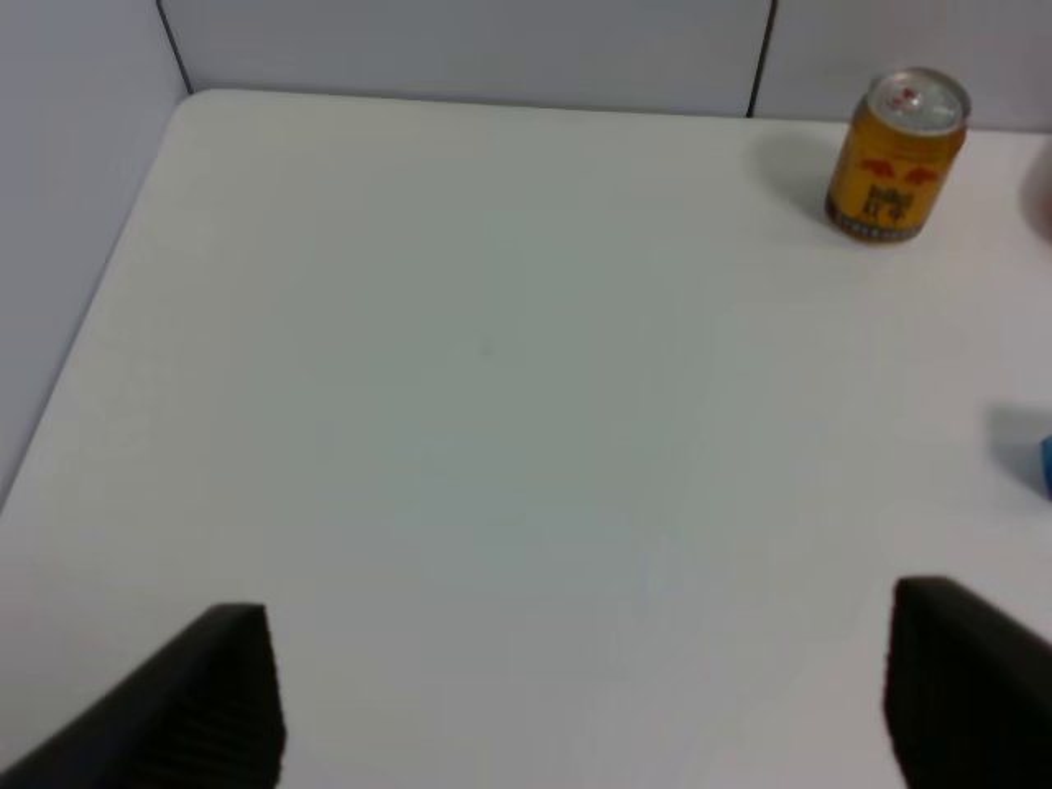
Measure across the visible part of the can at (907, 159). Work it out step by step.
Physical span ≈ 5.8 cm
Edge pixels: (848, 132), (945, 177)
Span in pixels = √((945 − 848)² + (177 − 132)²) = 107 px
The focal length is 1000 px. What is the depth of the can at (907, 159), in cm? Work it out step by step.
Depth = focal length × physical span ÷ span in pixels = 1000 × 5.8 ÷ 107 = 54.2 cm
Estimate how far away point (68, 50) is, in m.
0.539
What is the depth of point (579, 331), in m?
0.552
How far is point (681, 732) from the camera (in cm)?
41.7
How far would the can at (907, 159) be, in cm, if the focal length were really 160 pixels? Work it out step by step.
Depth = focal length × physical span ÷ span in pixels = 160 × 5.8 ÷ 107 = 8.7 cm
